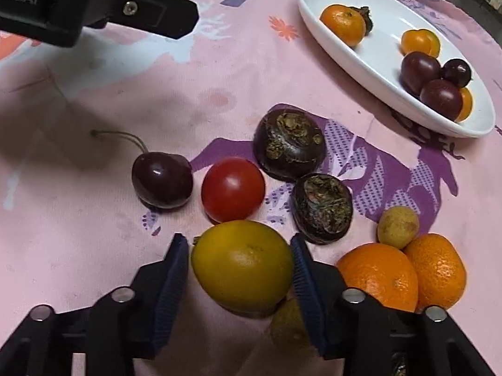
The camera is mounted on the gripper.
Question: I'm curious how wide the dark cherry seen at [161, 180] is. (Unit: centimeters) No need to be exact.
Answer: Roughly 3 cm.

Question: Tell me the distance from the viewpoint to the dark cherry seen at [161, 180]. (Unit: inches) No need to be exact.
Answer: Roughly 5 in.

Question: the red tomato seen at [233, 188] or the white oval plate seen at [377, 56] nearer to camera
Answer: The red tomato.

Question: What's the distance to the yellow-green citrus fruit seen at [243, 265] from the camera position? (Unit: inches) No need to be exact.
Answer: Roughly 4 in.

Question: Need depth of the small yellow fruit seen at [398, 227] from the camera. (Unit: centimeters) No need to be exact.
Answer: Roughly 13 cm.

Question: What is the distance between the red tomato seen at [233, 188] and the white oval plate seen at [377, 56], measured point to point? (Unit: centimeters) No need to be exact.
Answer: Roughly 22 cm.

